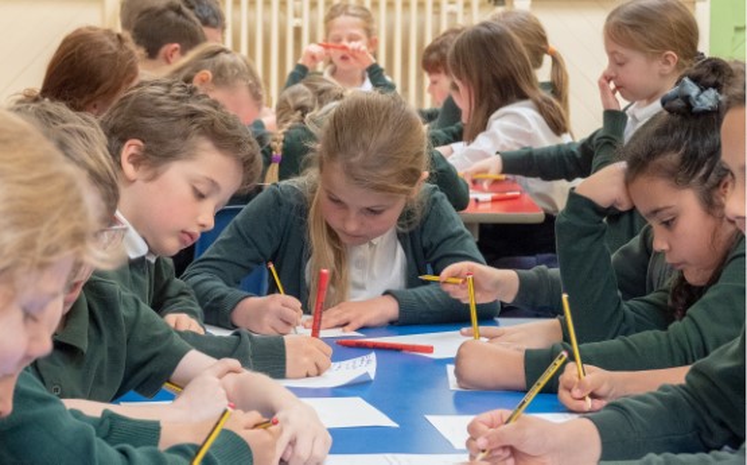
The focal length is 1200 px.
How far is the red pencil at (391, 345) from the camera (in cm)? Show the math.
Edge pixels: (337, 341), (433, 349)
Actual size parallel to the image plane: about 16.5 cm
Size in the image = sqrt((433 - 337)^2 + (349 - 341)^2) = 96 px
Distance = focal length * actual size / size in the image = 1200 * 16.5 / 96 = 206.2 cm
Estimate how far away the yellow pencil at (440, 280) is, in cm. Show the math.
Edge pixels: (418, 277), (464, 282)
Actual size parallel to the image plane: about 8.6 cm
Size in the image = sqrt((464 - 418)^2 + (282 - 277)^2) = 46 px
Distance = focal length * actual size / size in the image = 1200 * 8.6 / 46 = 224.3 cm
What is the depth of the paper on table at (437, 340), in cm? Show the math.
Edge pixels: (372, 339), (459, 331)
Actual size parallel to the image plane: about 15.7 cm
Size in the image = sqrt((459 - 372)^2 + (339 - 331)^2) = 87 px
Distance = focal length * actual size / size in the image = 1200 * 15.7 / 87 = 216.6 cm
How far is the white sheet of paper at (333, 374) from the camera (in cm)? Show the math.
Edge pixels: (281, 383), (376, 357)
Actual size parallel to the image plane: about 14.9 cm
Size in the image = sqrt((376 - 281)^2 + (383 - 357)^2) = 98 px
Distance = focal length * actual size / size in the image = 1200 * 14.9 / 98 = 182.4 cm
